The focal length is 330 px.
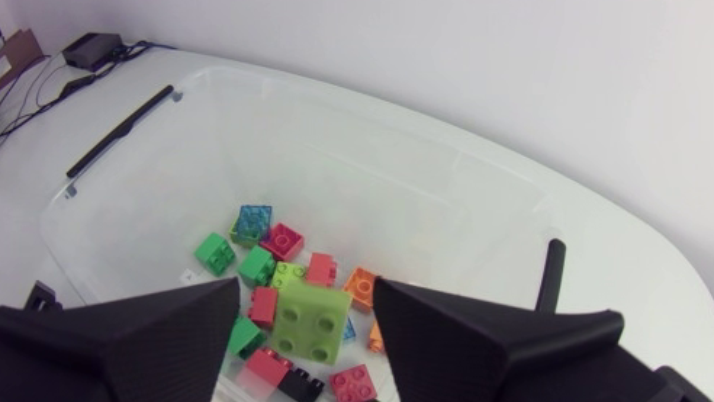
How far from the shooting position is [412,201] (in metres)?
0.225

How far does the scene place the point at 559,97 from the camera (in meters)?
0.372

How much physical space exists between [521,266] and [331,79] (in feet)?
1.523

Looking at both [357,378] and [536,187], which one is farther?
[357,378]

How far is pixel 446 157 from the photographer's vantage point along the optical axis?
0.629ft

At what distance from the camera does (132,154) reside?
197mm

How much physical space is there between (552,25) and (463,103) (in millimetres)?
183

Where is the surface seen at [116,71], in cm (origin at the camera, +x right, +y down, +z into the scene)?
(-56.1, -31.5, 59.0)

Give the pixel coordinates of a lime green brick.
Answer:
[311, 322]

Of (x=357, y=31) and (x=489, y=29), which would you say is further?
(x=357, y=31)

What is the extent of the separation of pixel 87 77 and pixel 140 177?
670 millimetres

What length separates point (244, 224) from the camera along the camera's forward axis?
1.008 ft

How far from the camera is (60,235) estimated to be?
0.464ft

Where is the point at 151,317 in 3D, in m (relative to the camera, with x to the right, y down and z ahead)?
(-0.041, 0.024, 0.055)

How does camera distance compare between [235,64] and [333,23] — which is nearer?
[333,23]

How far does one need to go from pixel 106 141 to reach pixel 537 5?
45.6 centimetres

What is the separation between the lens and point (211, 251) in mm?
292

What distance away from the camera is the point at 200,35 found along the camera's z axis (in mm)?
584
